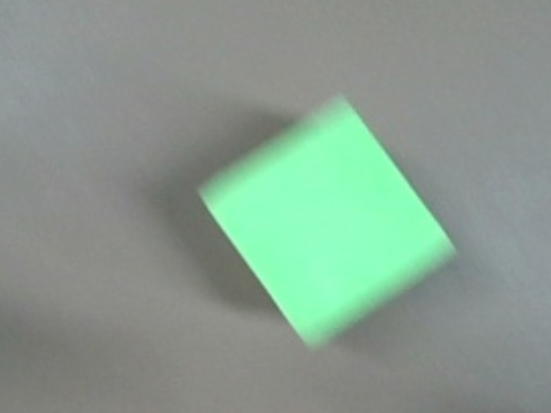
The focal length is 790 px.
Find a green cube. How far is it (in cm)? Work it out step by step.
Pixel: (321, 213)
Endpoints: (255, 272), (397, 171)
Size in pixels = sqrt((397 - 255)^2 + (272 - 171)^2) = 174 px
Real size ≈ 5.8 cm
Depth = focal length * real size / size in pixels = 790 * 5.8 / 174 = 26.3 cm
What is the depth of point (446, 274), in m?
0.324
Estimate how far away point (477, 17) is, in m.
0.317
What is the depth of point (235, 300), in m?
0.325
